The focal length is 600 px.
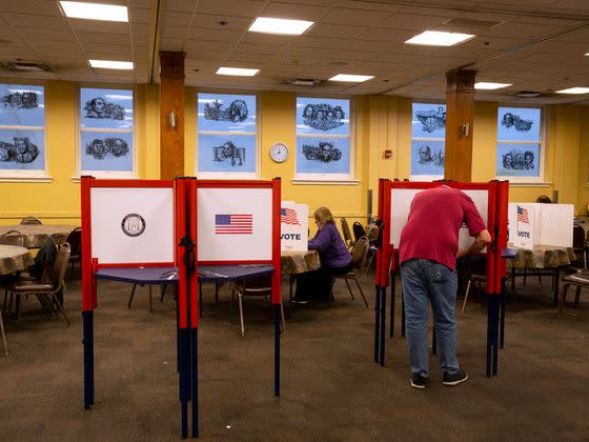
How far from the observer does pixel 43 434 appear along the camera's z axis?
3.35 metres

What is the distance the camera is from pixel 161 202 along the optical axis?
3467 mm

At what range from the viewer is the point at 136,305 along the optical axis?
268 inches

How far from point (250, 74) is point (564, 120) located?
25.0ft

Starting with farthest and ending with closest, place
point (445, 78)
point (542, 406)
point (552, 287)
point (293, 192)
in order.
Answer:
point (293, 192) > point (445, 78) > point (552, 287) > point (542, 406)

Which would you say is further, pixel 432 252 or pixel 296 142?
pixel 296 142

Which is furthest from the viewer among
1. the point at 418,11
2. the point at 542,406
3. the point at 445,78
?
the point at 445,78

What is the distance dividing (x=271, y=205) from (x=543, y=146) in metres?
11.7

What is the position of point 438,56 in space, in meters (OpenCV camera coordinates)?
(2.02, -2.31, 8.44)

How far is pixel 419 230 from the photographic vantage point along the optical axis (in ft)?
13.0

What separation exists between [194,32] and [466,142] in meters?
4.82

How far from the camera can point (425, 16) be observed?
6.40 m

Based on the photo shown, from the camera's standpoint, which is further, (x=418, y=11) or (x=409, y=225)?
(x=418, y=11)

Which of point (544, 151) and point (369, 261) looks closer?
point (369, 261)

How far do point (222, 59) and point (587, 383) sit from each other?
669 cm

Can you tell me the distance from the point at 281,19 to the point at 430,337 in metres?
3.77

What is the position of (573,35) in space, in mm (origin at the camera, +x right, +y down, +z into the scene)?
(3301, -2195, 7067)

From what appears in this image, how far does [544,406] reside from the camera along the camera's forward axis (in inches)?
149

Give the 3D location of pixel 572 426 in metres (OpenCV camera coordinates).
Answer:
(1.61, 1.19, 3.46)

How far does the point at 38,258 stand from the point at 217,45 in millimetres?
3655

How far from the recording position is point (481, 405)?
3.79 metres

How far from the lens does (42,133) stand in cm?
1097

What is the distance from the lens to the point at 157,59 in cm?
884
